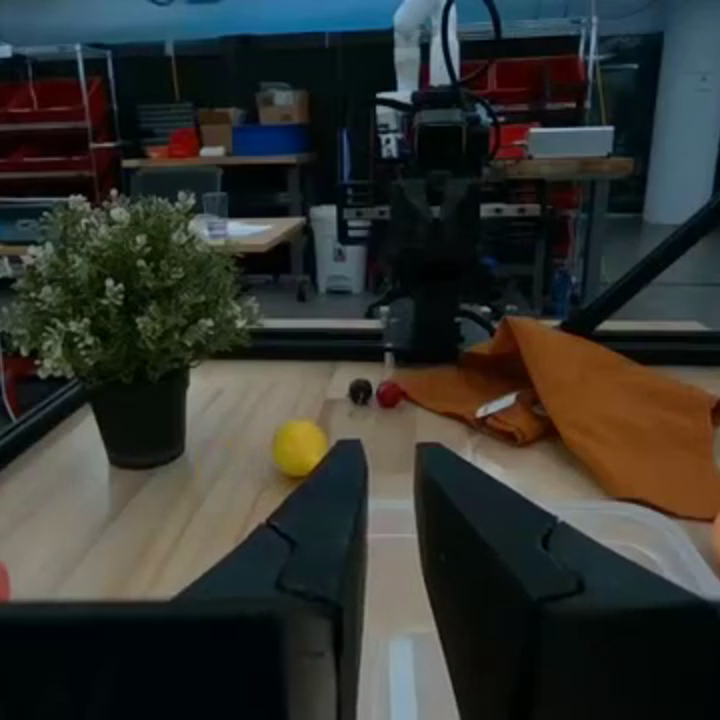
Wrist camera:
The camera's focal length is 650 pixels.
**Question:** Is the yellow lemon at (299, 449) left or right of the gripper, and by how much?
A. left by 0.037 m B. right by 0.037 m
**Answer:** A.

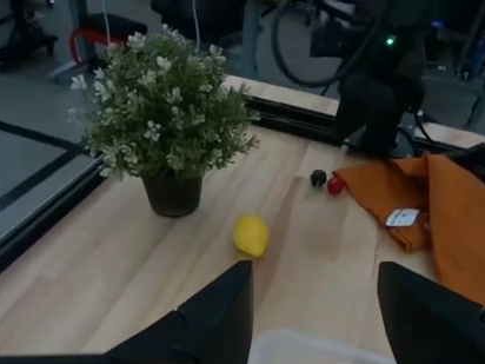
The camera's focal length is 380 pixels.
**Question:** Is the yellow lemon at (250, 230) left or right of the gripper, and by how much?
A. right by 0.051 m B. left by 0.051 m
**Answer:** B.

